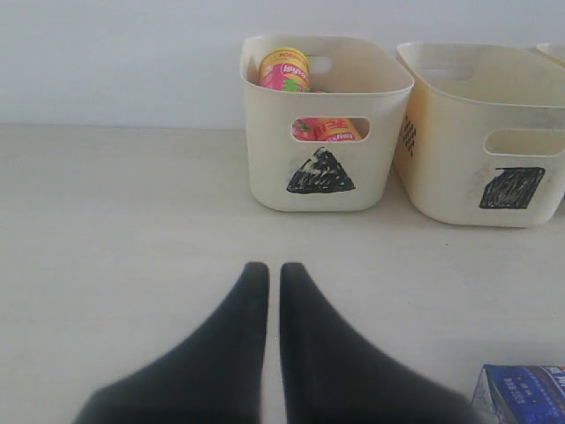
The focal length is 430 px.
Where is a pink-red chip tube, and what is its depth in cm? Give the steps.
Location: (284, 68)
Endpoints: (259, 69), (309, 69)
Size in the image = 309 − 259 = 50 px
True size ≈ 6.7 cm
Depth = focal length × true size / size in the image = 430 × 6.7 / 50 = 57.6 cm
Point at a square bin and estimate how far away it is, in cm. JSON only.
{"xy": [513, 187], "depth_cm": 44.4}
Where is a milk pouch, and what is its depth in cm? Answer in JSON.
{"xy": [523, 393], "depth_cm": 25.9}
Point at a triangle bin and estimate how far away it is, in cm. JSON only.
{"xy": [321, 171], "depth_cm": 45.4}
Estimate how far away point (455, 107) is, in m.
0.411
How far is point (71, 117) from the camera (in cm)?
66.7
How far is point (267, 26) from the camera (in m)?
0.605
